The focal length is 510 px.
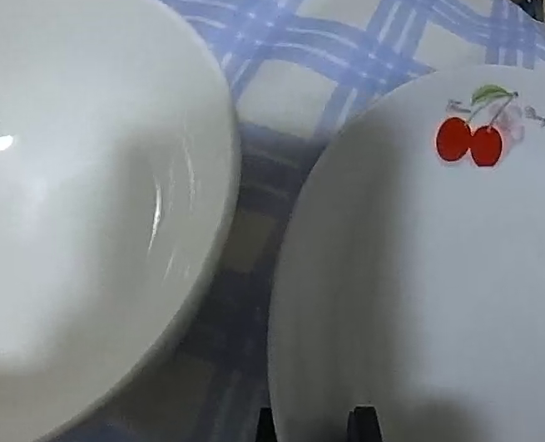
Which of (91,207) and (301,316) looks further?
(91,207)

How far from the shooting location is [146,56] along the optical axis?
0.128m

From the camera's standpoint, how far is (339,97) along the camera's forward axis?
0.590 feet

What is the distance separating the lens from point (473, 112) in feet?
0.498

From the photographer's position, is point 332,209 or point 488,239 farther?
point 488,239

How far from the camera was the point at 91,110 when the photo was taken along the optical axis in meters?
0.141

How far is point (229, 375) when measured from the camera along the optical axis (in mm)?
138

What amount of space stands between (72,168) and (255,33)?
8.7 centimetres

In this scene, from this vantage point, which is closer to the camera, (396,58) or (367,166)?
(367,166)

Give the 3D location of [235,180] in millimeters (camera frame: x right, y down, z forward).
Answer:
(-7, -8, 105)

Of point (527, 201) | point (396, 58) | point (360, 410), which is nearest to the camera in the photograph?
point (360, 410)

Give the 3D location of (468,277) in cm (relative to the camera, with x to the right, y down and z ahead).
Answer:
(5.9, 1.6, 14.6)

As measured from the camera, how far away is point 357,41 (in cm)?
19.2

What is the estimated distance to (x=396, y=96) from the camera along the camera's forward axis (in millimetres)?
140

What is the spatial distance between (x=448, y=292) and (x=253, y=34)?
0.120 meters

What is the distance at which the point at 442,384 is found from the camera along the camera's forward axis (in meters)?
0.134

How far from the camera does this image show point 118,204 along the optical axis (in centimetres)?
14.3

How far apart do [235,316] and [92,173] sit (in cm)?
6.0

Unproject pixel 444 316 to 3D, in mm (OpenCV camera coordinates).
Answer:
(50, 27, 141)

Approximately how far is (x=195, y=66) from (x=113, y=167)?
0.138 feet

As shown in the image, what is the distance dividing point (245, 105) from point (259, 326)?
0.254ft

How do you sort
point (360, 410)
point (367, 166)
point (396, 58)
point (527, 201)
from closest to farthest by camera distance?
point (360, 410)
point (367, 166)
point (527, 201)
point (396, 58)

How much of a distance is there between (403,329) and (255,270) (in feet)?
0.151
